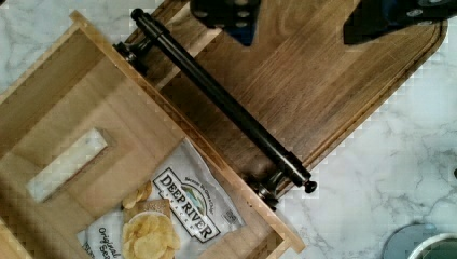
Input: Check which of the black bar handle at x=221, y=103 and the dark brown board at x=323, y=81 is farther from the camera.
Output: That's the dark brown board.
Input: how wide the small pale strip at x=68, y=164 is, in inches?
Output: 1.3 in, roughly.
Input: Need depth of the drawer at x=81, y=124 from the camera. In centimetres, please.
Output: I'd say 46.3 cm.
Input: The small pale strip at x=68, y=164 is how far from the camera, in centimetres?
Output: The camera is 42.3 cm from the small pale strip at x=68, y=164.
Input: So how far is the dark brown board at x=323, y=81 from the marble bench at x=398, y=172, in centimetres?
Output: They're about 15.5 cm apart.
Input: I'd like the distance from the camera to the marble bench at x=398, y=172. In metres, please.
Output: Roughly 0.444 m.
